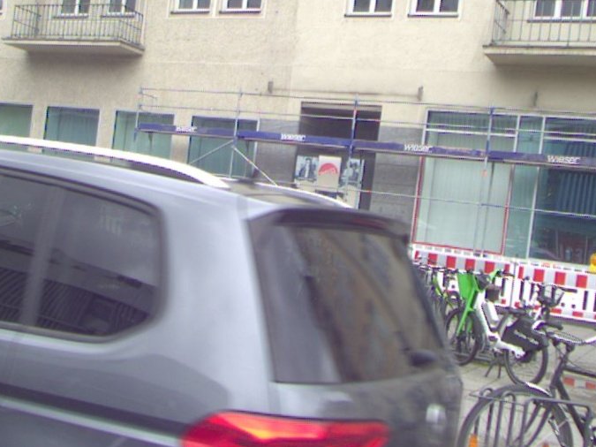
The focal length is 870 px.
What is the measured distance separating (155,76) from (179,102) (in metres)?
1.10

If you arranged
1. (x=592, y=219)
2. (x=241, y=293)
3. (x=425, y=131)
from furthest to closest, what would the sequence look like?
(x=425, y=131) > (x=592, y=219) > (x=241, y=293)

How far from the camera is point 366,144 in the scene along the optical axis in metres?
20.1

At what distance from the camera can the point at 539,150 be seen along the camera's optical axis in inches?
762

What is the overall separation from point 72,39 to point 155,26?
3.28 metres

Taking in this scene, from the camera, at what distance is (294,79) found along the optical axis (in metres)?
22.2

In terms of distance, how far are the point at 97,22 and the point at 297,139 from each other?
8383 millimetres

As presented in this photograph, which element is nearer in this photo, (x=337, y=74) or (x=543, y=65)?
(x=543, y=65)

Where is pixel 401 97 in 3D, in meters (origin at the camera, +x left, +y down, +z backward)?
(-2.41, -2.87, -20.92)

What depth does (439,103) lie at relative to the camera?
20174 mm

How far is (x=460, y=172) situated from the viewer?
69.0ft

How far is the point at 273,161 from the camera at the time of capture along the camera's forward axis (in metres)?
22.3

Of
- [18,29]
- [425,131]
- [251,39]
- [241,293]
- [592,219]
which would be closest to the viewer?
[241,293]

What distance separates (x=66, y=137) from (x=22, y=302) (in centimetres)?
2294

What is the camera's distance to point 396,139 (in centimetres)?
2088

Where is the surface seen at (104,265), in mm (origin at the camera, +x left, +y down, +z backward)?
(522, 107, -2300)

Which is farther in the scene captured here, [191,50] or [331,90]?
[191,50]

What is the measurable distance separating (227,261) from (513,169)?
61.3 ft

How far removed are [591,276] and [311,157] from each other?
732cm

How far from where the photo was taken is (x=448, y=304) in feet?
66.6

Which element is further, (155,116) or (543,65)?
(155,116)

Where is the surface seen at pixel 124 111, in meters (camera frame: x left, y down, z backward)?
(4.97, -3.06, -24.39)

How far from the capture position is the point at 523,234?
1963cm
